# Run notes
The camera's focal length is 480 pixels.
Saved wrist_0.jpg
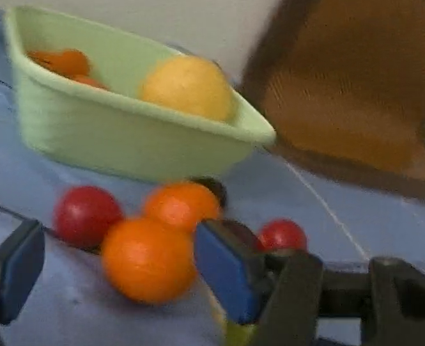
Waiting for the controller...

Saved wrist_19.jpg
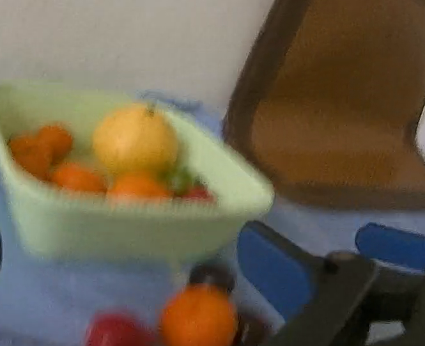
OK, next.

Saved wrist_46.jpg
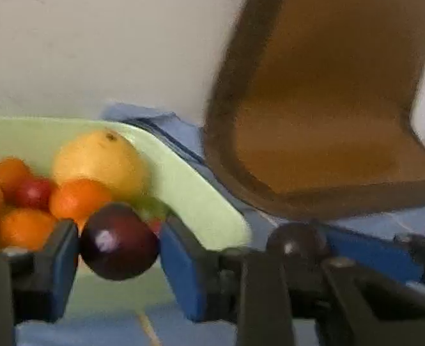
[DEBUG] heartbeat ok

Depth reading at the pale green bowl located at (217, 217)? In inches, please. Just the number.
11.5

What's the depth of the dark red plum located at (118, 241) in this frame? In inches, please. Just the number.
5.7

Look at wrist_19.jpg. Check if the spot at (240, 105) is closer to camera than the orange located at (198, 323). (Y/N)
N

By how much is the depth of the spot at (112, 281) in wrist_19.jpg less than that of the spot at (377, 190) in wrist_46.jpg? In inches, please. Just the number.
9.7

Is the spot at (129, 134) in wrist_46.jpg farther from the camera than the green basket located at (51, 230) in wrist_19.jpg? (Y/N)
Y

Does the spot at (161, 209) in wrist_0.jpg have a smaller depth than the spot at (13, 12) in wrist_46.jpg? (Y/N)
Y

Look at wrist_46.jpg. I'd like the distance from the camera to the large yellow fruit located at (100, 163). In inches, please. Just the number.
11.8

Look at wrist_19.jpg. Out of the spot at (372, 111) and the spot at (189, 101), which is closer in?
spot at (189, 101)

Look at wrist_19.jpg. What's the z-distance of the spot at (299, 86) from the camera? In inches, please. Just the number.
20.8

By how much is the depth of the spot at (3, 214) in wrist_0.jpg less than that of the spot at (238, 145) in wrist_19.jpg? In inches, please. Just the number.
12.2

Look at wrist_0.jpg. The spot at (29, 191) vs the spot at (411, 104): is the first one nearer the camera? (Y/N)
Y

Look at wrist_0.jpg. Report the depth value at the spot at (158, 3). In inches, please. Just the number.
17.5

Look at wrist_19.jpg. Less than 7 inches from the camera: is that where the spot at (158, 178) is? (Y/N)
N

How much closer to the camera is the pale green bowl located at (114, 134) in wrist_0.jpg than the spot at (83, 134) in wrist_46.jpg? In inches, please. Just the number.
2.6

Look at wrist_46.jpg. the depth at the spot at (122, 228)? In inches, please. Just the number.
5.8

